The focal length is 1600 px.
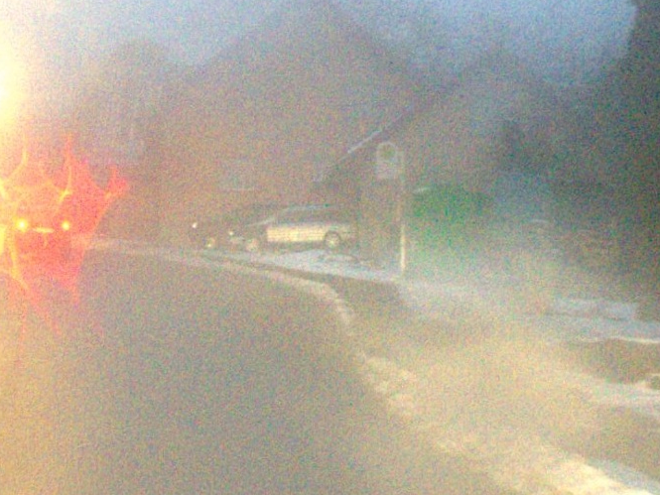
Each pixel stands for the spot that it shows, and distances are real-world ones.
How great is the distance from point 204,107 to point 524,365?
43416 millimetres

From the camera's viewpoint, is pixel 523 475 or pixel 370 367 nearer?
pixel 523 475

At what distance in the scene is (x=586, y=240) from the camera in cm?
3093

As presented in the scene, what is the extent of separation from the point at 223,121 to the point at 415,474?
50033 mm

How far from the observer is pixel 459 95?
53.7 metres

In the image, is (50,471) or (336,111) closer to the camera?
(50,471)

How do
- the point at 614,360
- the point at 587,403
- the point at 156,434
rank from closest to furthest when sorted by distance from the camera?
the point at 156,434 → the point at 587,403 → the point at 614,360

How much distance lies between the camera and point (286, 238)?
53.8 m

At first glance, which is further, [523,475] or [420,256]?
[420,256]

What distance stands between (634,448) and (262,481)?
274 cm

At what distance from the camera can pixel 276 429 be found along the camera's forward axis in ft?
39.7

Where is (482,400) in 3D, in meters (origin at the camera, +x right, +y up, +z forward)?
(1.19, -1.14, 12.63)

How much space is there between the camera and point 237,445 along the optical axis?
1117 centimetres

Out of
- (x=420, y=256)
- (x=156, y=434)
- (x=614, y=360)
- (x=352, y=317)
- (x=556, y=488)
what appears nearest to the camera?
(x=556, y=488)

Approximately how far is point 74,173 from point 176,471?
61946 mm

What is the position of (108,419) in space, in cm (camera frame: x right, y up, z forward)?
(-168, -125, 1216)

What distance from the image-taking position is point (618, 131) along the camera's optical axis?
23297 mm

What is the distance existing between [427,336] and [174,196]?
40.2 m

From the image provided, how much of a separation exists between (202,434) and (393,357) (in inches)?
201

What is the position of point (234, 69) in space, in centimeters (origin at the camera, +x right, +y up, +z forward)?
(-354, 628, 5929)

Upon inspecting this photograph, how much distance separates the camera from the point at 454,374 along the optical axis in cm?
1569

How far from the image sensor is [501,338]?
63.8ft

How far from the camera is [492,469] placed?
33.8ft
